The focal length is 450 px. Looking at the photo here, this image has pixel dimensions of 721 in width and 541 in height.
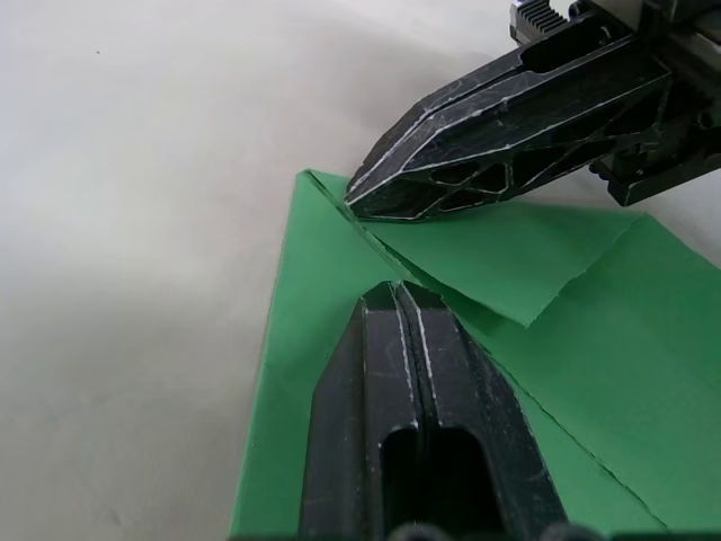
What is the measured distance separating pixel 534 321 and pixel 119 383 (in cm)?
9.3

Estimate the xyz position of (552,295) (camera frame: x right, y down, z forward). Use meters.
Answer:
(0.046, 0.006, 0.105)

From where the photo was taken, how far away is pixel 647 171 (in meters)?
0.115

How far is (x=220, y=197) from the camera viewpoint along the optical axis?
0.408 ft

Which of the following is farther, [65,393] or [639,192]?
[639,192]

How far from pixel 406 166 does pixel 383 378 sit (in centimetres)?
5.6

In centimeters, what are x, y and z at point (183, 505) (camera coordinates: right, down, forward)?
(-3.3, 4.4, 8.1)

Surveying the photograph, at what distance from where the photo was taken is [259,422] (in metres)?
0.083

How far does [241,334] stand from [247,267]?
19 mm

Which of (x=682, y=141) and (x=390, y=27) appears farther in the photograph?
(x=390, y=27)

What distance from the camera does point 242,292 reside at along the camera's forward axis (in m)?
0.108

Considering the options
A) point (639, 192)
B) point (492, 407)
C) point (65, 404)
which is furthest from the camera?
point (639, 192)

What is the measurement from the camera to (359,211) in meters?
0.116

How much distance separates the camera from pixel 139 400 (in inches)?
3.61

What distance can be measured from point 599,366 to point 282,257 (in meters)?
0.078

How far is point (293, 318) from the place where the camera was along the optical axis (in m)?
0.097

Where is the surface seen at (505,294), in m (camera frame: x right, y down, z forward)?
(0.034, 0.006, 0.104)

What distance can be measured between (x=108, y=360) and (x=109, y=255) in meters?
0.029

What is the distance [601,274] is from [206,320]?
0.330 feet

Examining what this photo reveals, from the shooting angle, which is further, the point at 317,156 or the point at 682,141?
the point at 317,156

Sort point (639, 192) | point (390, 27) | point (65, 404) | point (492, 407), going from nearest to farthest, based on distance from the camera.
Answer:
point (492, 407), point (65, 404), point (639, 192), point (390, 27)

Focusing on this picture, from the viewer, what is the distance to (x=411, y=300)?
7.8 centimetres

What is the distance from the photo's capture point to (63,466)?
84 mm
